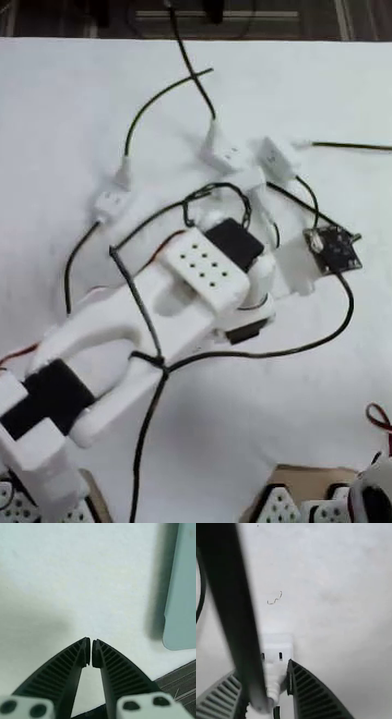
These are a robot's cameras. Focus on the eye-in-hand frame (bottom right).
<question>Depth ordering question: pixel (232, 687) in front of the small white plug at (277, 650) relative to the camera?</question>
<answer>Yes.</answer>
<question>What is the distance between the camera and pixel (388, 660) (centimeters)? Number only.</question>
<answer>18.0</answer>
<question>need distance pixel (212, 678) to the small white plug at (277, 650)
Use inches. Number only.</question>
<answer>2.6</answer>
